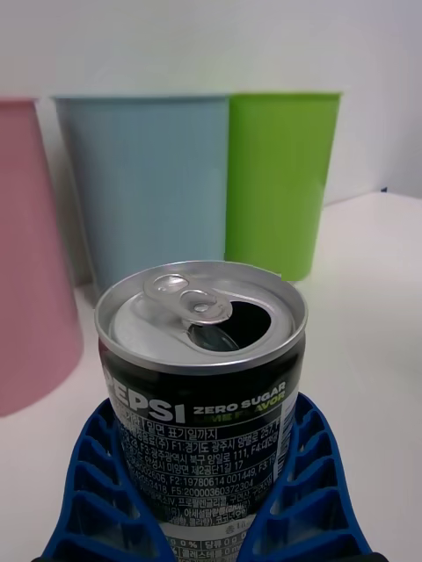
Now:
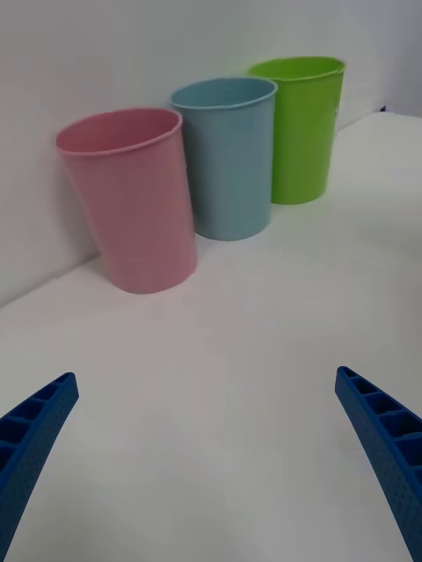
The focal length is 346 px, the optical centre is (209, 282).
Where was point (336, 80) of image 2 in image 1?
[327, 106]
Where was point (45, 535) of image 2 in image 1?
out of view
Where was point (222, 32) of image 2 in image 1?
[169, 37]
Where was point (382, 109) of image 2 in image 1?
[384, 189]
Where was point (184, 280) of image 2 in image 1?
[32, 403]
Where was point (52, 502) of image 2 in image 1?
out of view
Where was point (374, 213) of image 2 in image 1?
[383, 312]
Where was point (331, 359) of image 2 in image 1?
out of view
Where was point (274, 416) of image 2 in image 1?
out of view
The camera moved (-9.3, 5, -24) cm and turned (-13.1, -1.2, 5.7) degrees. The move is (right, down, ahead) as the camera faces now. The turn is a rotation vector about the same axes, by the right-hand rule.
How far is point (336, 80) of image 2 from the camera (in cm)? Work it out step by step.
In image 1: (327, 106)
Lens distortion: small
Without the rotation = (327, 106) rotated by (13.1, 1.2, -5.7) degrees = (330, -25)
Parallax in y = -25 - 80 = -105 px
Pixels from centre = -25 - 282 = -307 px
Depth = (focal length * move down - pixels from centre * move ahead) / parallax = (346 * 5 - (-307) * (-24)) / (-105) = (1730 - 7368) / (-105) = -5638 / (-105) = 53.7 cm
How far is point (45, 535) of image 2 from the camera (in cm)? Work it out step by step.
In image 1: out of view, so can't triangulate
Depth ~ 30.5 cm
